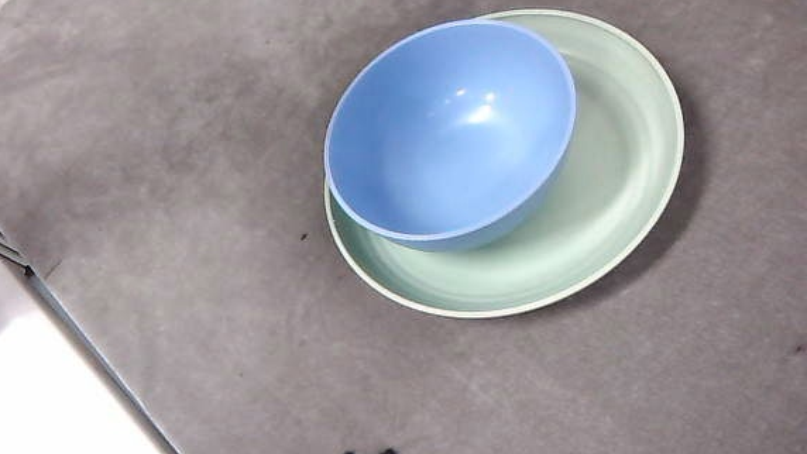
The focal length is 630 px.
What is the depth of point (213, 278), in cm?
42.8
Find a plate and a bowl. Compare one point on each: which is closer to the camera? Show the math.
Plate: at (611, 193), depth: about 35.0 cm
Bowl: at (450, 131), depth: about 39.4 cm
Compare the depths: 35.0 < 39.4
Closer: plate
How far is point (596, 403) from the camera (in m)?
0.316
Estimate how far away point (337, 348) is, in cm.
37.8
